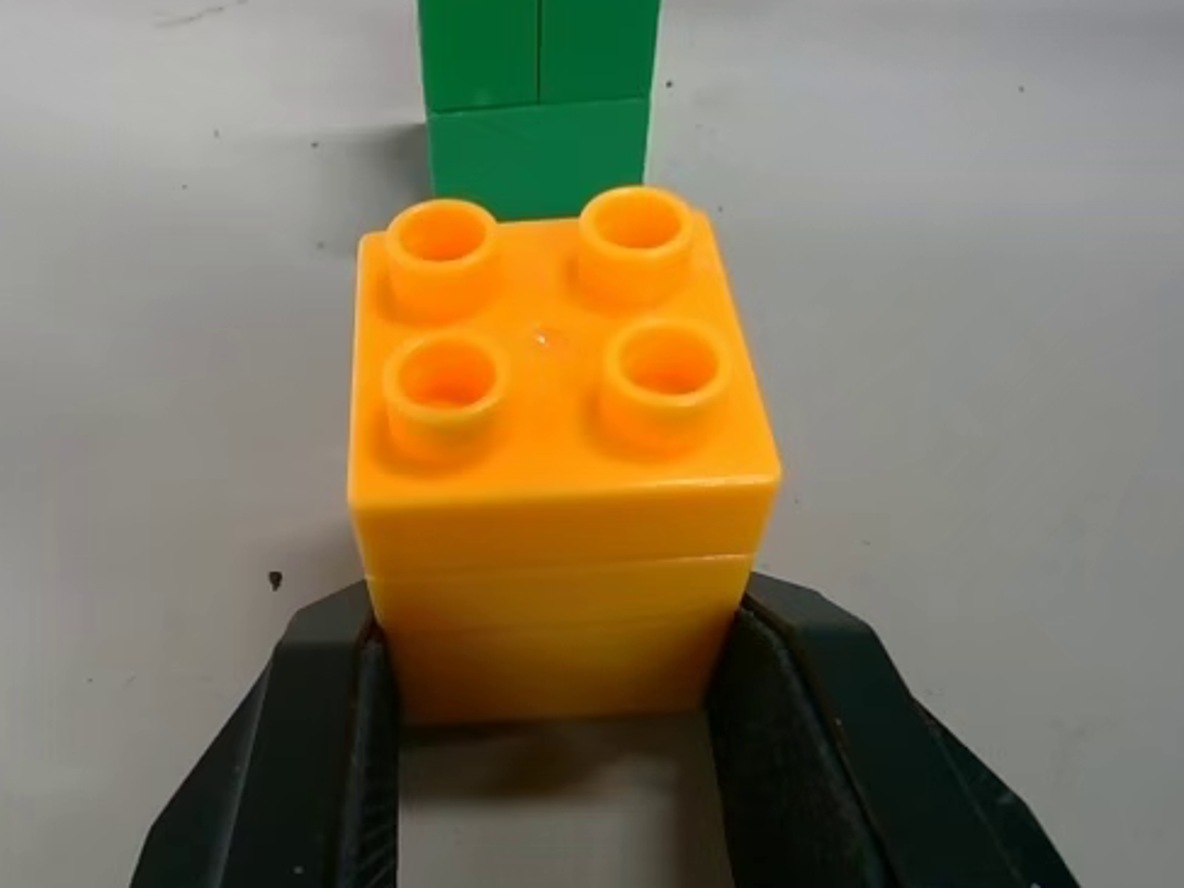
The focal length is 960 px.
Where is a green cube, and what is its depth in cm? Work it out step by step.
Position in the image: (523, 161)
Opposite edges: (430, 168), (644, 154)
Span in the image = sqrt((644 - 430)^2 + (168 - 154)^2) = 214 px
True span: about 3.1 cm
Distance = focal length * true span / span in the image = 960 * 3.1 / 214 = 13.9 cm
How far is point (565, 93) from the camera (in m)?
0.131
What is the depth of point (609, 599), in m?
0.084
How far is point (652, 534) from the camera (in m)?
0.077
